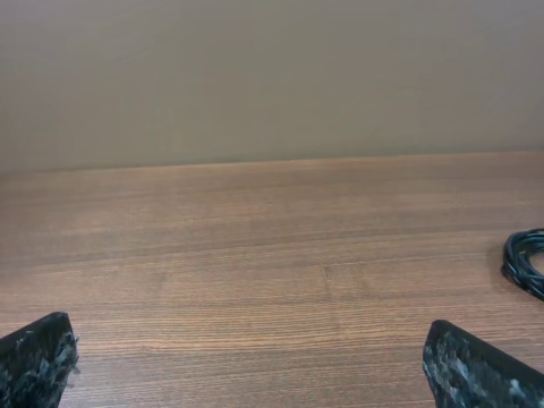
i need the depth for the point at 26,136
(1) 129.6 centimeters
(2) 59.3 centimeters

2

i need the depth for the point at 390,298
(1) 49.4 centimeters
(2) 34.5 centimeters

2

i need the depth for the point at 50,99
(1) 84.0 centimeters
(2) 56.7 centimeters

2

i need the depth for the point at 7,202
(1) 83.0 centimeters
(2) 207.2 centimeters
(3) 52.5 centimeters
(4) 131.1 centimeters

3

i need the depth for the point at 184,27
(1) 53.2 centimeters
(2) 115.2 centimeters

1

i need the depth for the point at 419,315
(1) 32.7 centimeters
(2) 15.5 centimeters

1

